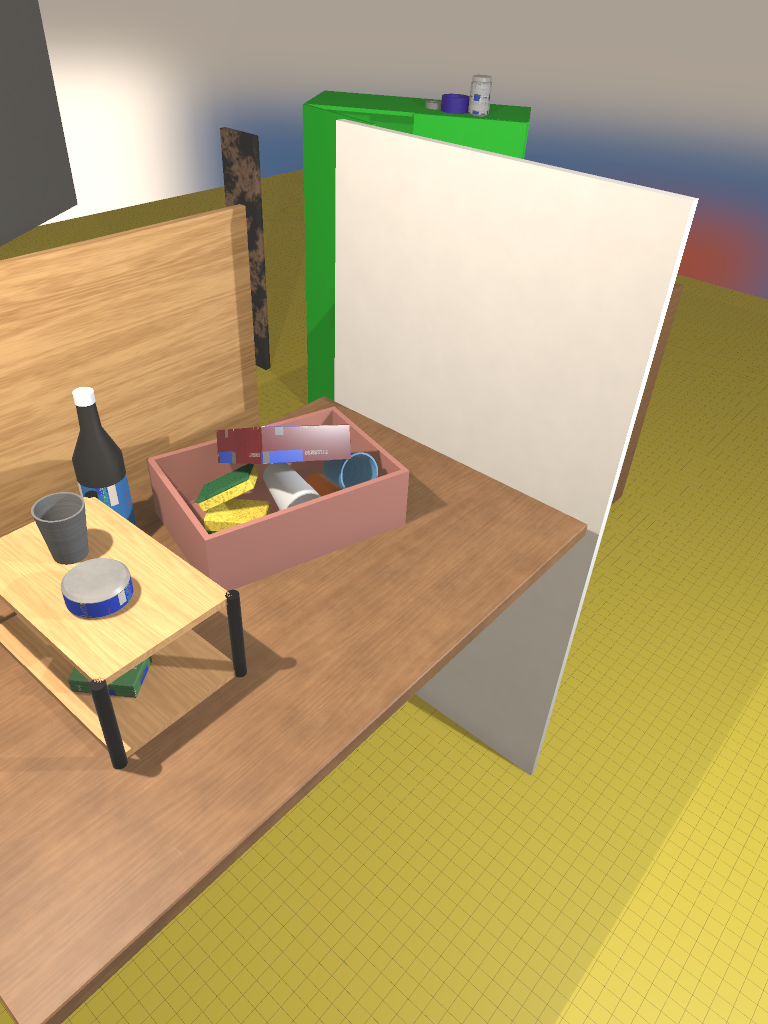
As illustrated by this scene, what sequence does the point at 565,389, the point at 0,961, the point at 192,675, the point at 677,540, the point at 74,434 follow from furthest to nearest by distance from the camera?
the point at 677,540, the point at 74,434, the point at 565,389, the point at 192,675, the point at 0,961

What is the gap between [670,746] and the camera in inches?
80.95

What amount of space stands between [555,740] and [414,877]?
55.6cm

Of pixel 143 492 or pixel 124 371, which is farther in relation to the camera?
pixel 124 371

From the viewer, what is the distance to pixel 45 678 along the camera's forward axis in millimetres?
1057

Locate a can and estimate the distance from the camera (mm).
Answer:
(97, 588), 949 mm

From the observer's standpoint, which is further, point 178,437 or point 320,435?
point 178,437

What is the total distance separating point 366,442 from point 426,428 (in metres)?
0.292

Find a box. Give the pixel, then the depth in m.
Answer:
[284,444], 1.210 m

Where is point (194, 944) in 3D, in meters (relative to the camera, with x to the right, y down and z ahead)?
(-0.405, 0.923, 1.602)

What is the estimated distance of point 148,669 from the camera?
1.076 metres

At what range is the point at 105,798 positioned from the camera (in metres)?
0.929

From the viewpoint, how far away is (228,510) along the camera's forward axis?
134.2cm

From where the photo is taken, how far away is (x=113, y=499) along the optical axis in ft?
3.964

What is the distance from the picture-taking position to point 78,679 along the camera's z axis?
3.367 feet

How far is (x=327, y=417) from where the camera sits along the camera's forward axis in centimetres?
147.7

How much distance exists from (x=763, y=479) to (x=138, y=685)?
2.867 m

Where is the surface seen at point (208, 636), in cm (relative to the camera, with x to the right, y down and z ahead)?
(-26.9, 19.1, 114.9)

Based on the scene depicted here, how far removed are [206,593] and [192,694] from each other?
156mm
